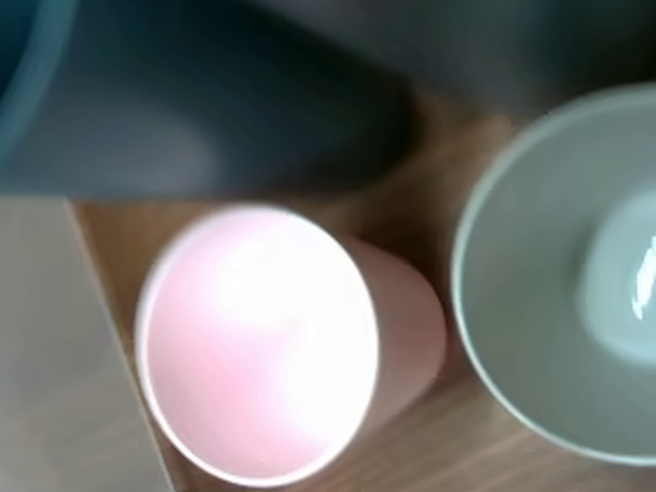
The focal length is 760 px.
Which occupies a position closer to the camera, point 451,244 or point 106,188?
point 106,188

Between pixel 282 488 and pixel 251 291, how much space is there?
0.096 metres

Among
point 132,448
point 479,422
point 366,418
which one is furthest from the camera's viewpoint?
point 132,448

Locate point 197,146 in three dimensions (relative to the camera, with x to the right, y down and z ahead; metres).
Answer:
(-0.030, -0.022, 0.173)

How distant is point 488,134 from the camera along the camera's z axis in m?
0.262

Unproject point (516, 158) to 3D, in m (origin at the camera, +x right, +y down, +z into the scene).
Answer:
(0.041, -0.019, 0.172)

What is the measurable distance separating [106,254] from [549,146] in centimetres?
22.4

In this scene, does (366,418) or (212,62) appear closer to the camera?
(212,62)

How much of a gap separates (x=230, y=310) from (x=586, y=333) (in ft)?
0.362

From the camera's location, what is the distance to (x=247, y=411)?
228 millimetres

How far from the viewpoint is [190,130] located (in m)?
0.166

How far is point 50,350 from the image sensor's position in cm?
35.2

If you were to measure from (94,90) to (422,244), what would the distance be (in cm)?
15.5

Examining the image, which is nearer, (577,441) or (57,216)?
(577,441)

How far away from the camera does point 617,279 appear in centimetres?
23.7

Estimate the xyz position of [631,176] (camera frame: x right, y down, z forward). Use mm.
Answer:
(84, -19, 218)

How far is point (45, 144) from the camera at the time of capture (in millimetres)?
138

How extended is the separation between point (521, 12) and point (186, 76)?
2.54 inches

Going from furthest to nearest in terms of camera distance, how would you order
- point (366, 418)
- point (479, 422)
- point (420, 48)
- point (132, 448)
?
point (132, 448), point (479, 422), point (366, 418), point (420, 48)

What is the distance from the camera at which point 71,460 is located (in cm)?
34.3

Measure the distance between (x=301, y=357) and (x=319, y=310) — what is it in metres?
0.018

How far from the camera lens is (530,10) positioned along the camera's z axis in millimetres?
141

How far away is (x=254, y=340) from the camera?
24.5 centimetres
